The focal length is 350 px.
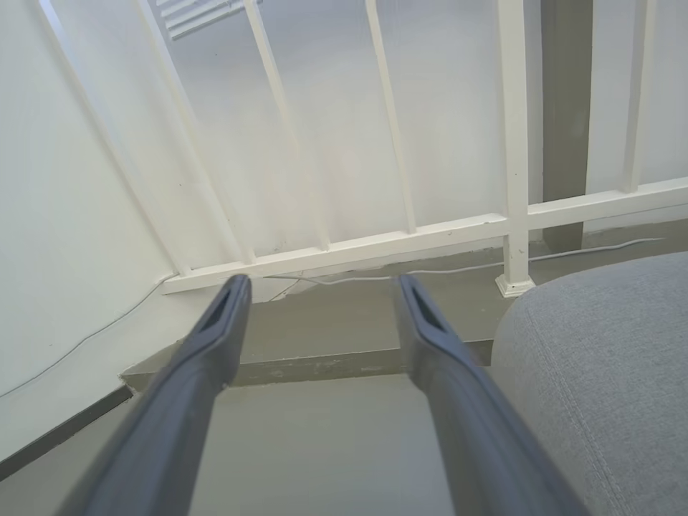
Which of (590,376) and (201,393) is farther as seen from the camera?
(590,376)

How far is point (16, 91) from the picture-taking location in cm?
60.7

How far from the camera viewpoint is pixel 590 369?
0.306 m

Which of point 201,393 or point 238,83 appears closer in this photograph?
point 201,393

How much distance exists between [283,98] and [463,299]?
559 mm

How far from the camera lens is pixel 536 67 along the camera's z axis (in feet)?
2.590

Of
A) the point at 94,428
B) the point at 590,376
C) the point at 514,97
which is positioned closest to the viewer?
the point at 590,376

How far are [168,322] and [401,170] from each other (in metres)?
0.719

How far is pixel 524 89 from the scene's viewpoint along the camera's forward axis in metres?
0.596

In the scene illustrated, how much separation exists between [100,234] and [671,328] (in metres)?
0.960

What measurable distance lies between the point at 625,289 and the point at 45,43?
1017mm

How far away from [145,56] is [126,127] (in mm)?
163

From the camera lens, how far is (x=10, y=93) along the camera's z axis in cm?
60.1

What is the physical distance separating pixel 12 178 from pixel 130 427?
88.3cm

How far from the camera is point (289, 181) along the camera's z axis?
0.952 m

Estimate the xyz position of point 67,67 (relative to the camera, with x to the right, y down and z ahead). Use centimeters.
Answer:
(-56.6, -39.4, 64.4)

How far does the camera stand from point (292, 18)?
29.91 inches

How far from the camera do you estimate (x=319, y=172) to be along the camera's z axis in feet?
3.085

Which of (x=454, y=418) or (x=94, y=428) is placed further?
(x=94, y=428)

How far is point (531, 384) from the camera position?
0.350 m

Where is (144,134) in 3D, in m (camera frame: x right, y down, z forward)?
(-0.464, -0.289, 0.766)

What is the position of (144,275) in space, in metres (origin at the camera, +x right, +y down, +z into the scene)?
(-0.508, 0.046, 0.843)

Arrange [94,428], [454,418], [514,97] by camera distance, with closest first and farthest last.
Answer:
[454,418] → [514,97] → [94,428]
